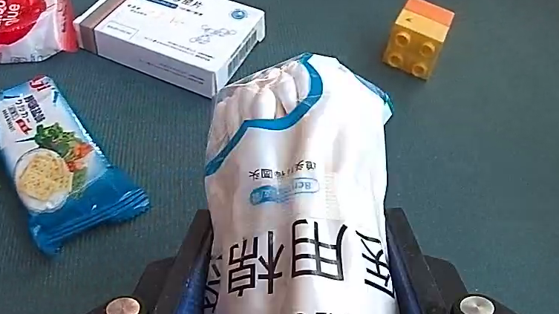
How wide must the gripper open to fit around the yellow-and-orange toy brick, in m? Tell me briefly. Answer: Probably around 0.032m.
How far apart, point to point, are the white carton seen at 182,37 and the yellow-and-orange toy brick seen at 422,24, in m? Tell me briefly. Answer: I get 0.141m.
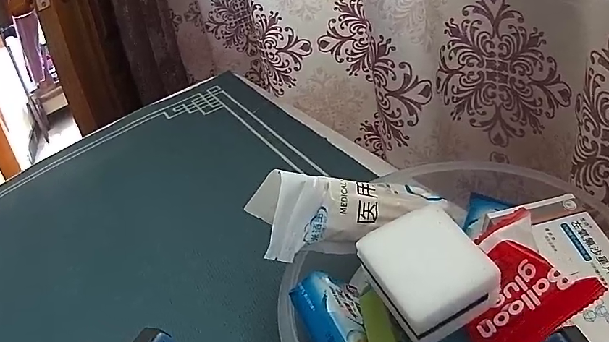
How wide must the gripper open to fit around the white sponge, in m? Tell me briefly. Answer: Probably around 0.045m.
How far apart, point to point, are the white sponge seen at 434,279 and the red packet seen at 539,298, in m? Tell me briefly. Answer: I get 0.048m.
